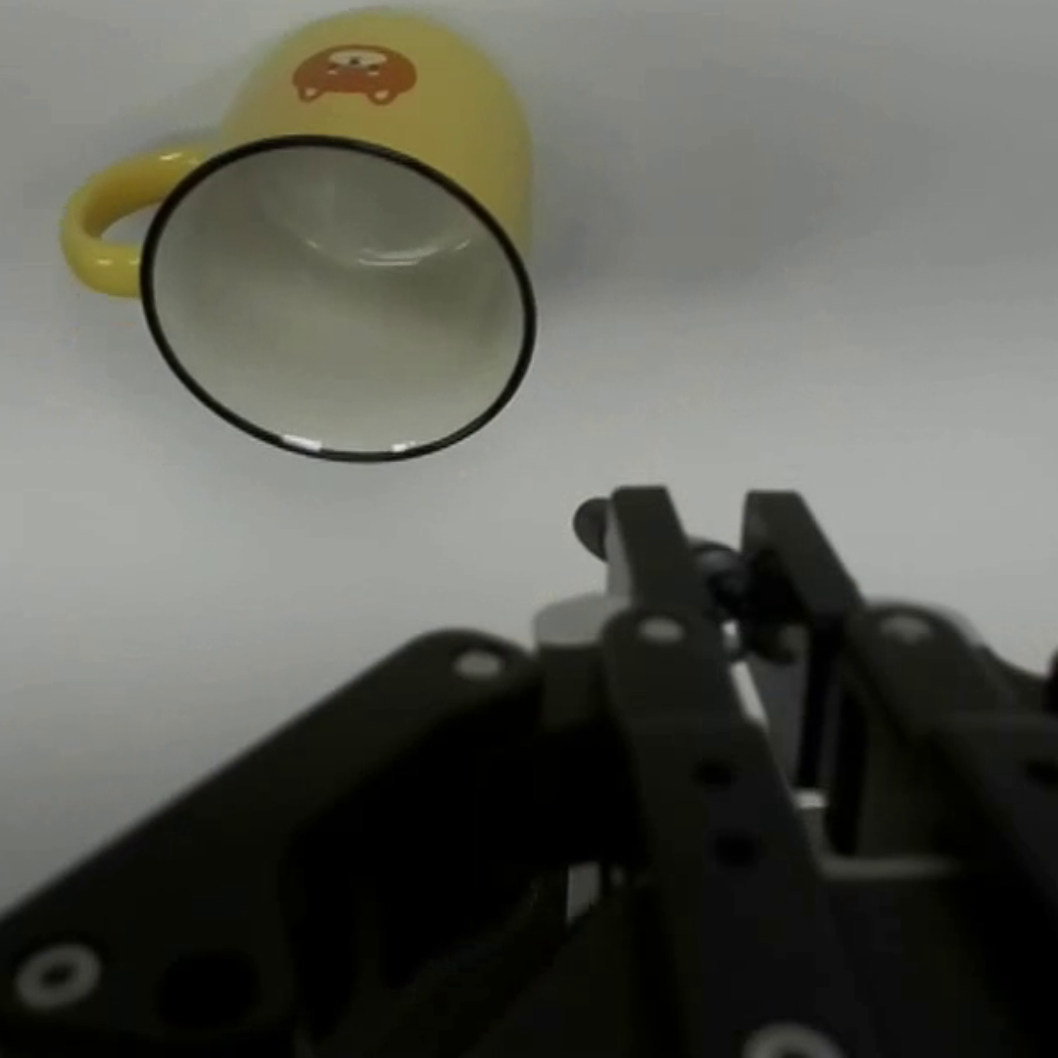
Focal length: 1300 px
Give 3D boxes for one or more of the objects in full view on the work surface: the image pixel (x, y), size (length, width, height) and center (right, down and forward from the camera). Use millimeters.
1. yellow enamel mug: [340, 271], [124, 90, 87], [-59, -84, 337] mm

